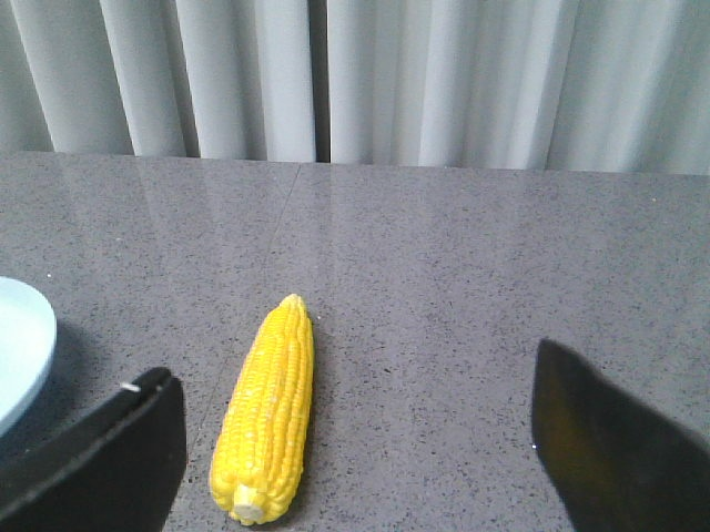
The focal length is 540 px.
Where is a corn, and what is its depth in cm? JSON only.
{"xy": [257, 460], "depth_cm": 29.3}
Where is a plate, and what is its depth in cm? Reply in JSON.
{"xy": [28, 321], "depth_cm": 42.8}
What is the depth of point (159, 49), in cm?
67.1
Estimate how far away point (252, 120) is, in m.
0.72
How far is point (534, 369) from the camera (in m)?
0.41
